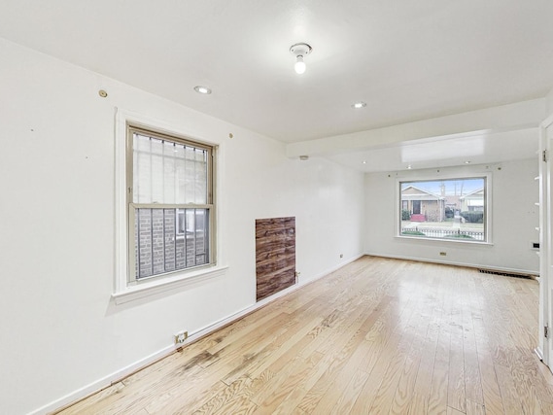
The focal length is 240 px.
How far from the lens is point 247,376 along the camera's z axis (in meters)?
2.08

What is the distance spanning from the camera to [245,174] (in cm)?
323

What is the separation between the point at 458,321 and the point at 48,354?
4.07m

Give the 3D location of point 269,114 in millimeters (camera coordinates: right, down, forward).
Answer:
(-68, -1031, 2679)

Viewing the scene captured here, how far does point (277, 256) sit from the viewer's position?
3.79 metres

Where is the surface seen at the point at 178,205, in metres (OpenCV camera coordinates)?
(-1.00, -0.02, 2.55)

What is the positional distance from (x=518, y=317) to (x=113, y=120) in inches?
199

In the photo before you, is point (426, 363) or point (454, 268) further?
point (454, 268)

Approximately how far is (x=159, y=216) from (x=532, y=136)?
5.13 metres

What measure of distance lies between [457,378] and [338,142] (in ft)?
9.21

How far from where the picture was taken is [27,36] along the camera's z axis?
1540 millimetres

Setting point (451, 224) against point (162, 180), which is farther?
point (451, 224)

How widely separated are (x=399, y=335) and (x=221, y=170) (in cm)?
278

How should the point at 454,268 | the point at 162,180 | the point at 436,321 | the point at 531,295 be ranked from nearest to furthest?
the point at 162,180, the point at 436,321, the point at 531,295, the point at 454,268

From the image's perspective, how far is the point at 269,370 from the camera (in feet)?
7.03

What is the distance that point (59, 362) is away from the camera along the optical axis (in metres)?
1.79

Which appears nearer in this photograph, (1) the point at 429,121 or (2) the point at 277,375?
(2) the point at 277,375

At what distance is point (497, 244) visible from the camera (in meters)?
5.18

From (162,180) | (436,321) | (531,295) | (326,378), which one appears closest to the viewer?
(326,378)

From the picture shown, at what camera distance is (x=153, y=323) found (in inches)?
90.9

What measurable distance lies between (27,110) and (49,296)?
1256mm

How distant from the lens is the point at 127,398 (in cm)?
188

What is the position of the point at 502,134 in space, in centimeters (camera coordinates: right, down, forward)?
(318, -102, 323)
